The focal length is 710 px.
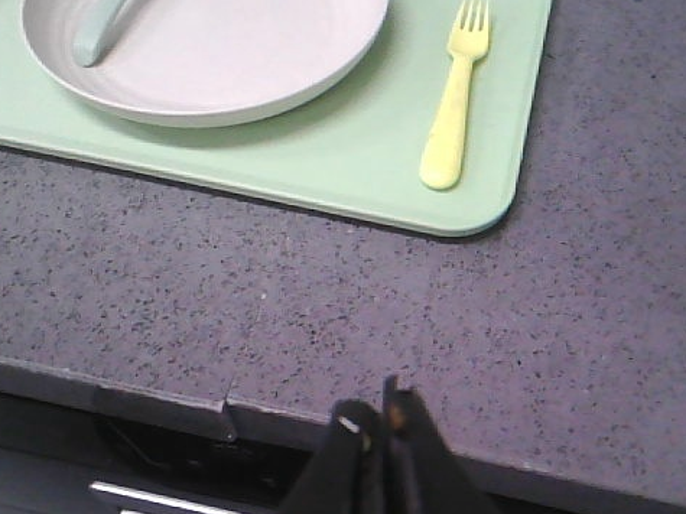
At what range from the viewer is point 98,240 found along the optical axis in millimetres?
376

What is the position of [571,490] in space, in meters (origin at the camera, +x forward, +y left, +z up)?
(0.302, -0.097, -0.099)

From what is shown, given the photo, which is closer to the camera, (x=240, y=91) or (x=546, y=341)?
(x=546, y=341)

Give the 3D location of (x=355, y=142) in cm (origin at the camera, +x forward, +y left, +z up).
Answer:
(40.9, -0.8, 6.6)

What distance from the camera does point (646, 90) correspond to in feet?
1.417

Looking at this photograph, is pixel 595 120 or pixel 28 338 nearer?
pixel 28 338

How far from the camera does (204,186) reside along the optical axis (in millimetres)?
396

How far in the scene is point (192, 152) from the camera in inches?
16.01

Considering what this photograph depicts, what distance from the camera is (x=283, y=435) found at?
330mm

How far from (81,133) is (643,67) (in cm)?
34.3

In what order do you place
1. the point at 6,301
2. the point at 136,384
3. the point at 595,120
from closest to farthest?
the point at 136,384 → the point at 6,301 → the point at 595,120

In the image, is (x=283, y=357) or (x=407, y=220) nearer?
(x=283, y=357)

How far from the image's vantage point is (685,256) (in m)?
0.360

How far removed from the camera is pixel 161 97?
430mm

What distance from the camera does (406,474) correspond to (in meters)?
0.088

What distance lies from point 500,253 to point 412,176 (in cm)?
6.7

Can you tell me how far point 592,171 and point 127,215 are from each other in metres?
0.256

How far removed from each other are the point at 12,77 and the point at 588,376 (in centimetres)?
37.5

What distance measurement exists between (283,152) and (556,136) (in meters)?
0.159

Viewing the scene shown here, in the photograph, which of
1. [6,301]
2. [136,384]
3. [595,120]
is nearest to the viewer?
[136,384]

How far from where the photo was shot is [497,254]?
14.31 inches

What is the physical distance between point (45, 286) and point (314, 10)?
0.818 ft

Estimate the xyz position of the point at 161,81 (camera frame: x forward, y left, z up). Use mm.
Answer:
(438, 110, 107)
